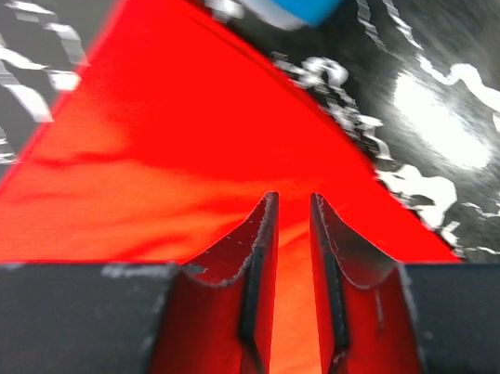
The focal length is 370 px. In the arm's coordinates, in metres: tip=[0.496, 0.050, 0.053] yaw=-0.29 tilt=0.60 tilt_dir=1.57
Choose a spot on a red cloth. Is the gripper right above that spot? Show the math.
Red cloth: at (180, 125)
Spot straight below the gripper: (309, 169)
Gap right in the image ≈ -0.066 m
Gap up in the image ≈ 0.022 m
Image right, in the arm's axes = (cos(yaw), sin(yaw)) = (cos(-0.29), sin(-0.29)) = (0.958, -0.286)
Image up, in the arm's axes = (-sin(yaw), cos(yaw)) = (0.286, 0.958)
Move = gap right × image right + gap up × image up = -0.066 × (0.958, -0.286) + 0.022 × (0.286, 0.958) = (-0.057, 0.040) m
Target = tip + move = (0.496, 0.050) + (-0.057, 0.040) = (0.439, 0.090) m
Distance to move = √((-0.057)² + 0.040²) = 0.070 m
Lined up (within 0.02 m)? 0.070 ≥ 0.02, so no
